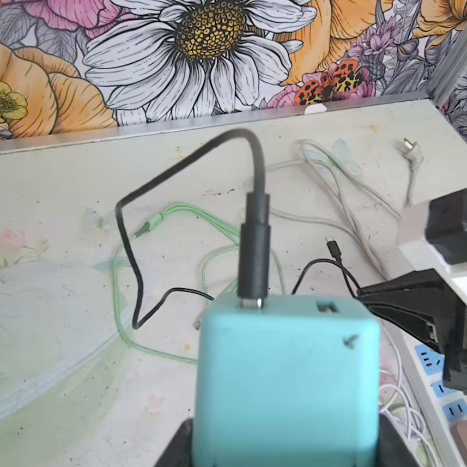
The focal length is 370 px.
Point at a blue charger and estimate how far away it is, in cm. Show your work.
Location: (284, 423)
Opposite edges: (195, 409), (377, 416)
Size in the image = √((377 − 195)² + (416 − 409)²) = 182 px
True size ≈ 3.9 cm
Distance from the camera = focal length × true size / size in the image = 370 × 3.9 / 182 = 7.9 cm
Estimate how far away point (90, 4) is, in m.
0.432
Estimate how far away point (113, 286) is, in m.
0.422
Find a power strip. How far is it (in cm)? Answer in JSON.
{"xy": [444, 407], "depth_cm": 41.5}
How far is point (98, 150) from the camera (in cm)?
51.9
